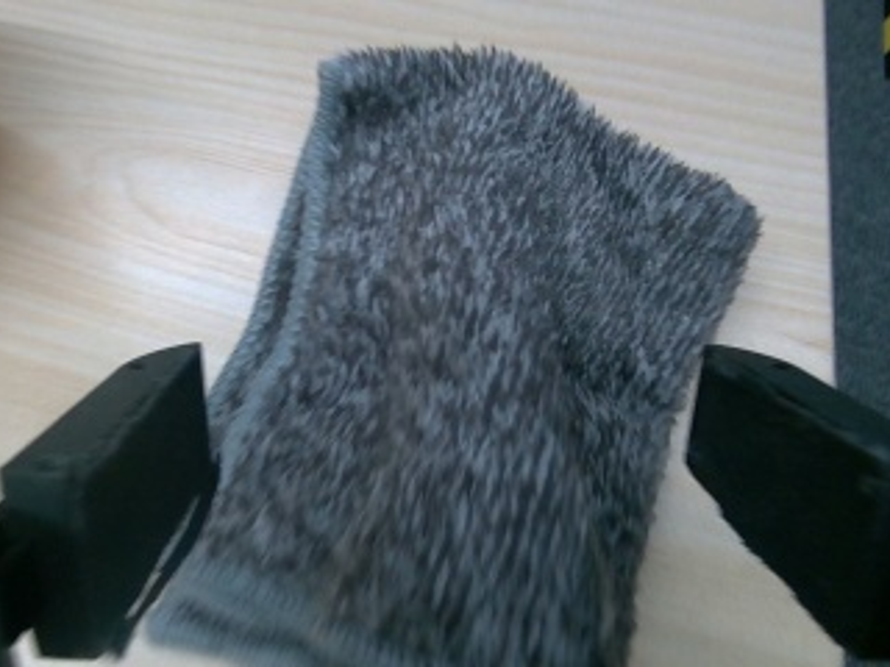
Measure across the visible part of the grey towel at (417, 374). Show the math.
Real size ≈ 10.6 cm
Edge pixels: (249, 322), (666, 452)
Size in the image = √((666 - 249)² + (452 - 322)²) = 437 px
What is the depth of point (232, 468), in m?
0.134
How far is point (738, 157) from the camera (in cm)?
18.9
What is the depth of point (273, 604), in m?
0.116
